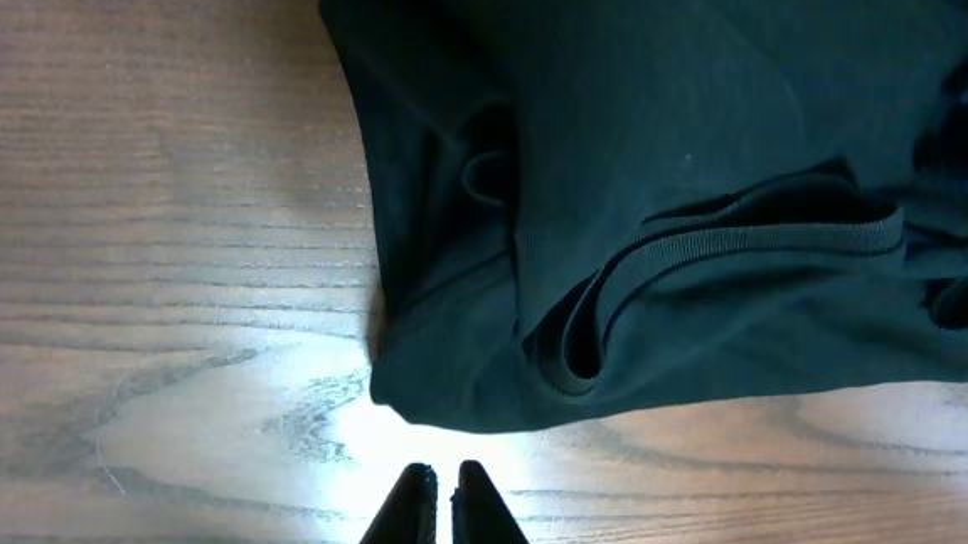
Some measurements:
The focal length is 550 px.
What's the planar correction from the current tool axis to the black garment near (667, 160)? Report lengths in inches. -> The gripper should go 2.8 in right and 1.4 in up.
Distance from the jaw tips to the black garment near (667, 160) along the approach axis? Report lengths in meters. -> 0.093 m forward.
